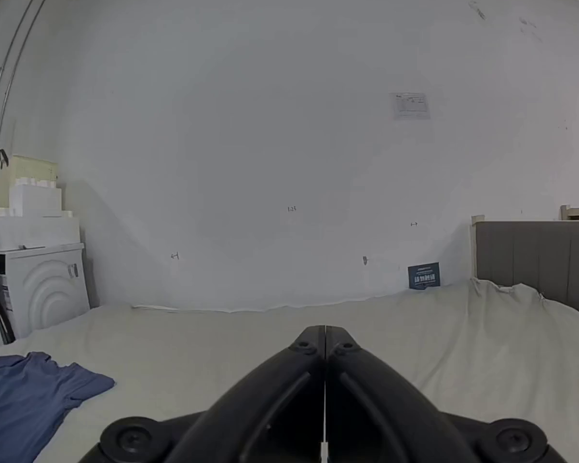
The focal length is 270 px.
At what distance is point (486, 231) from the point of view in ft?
3.496

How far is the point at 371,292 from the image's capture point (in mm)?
1316

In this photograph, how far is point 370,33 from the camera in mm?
1265

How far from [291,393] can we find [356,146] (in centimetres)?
136.2

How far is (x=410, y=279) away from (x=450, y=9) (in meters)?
1.814

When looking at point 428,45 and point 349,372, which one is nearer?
point 349,372

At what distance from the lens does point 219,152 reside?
1.356 meters

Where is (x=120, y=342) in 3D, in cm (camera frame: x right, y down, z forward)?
(-61.7, 40.4, 82.8)

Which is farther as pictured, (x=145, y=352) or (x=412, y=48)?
(x=412, y=48)

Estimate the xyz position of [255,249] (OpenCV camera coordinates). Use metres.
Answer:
(-0.168, 0.089, 1.355)

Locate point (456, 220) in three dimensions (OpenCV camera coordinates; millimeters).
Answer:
(884, -47, 1273)

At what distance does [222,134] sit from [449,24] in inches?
63.67

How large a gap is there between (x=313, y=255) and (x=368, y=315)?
438 mm

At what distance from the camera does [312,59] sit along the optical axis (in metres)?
1.299

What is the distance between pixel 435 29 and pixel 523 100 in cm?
76.6

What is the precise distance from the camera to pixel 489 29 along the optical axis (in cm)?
118.5

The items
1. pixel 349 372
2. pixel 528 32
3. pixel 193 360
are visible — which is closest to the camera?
pixel 349 372

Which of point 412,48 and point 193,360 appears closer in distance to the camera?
point 193,360

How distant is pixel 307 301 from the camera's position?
4.396ft

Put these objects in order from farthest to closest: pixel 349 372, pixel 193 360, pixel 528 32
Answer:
1. pixel 528 32
2. pixel 193 360
3. pixel 349 372

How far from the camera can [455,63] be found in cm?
123.0

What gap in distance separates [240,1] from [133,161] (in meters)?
1.190

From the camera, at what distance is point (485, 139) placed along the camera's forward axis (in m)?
1.239
